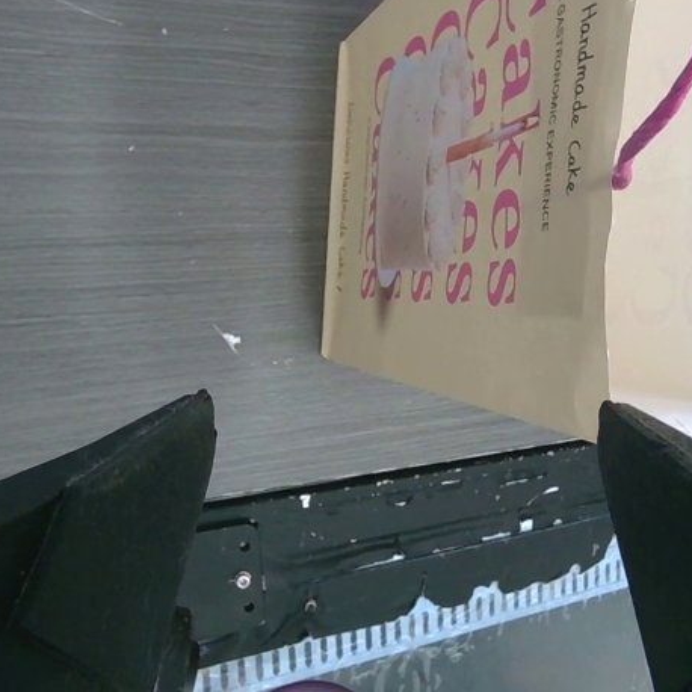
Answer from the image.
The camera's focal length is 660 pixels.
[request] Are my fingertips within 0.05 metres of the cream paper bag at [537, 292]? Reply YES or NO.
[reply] NO
